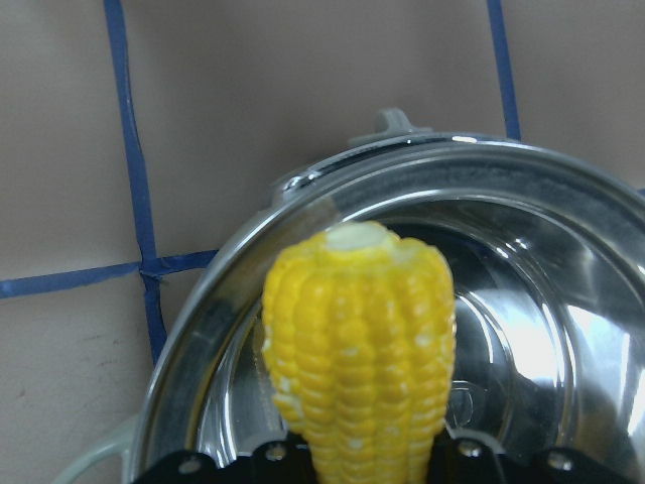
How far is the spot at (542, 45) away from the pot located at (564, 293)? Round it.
approx. 18 centimeters
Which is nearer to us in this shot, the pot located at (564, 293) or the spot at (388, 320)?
the spot at (388, 320)
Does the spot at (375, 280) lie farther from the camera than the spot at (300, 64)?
no
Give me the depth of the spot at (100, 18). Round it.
approx. 27 centimeters
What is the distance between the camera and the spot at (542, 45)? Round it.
approx. 31 centimeters
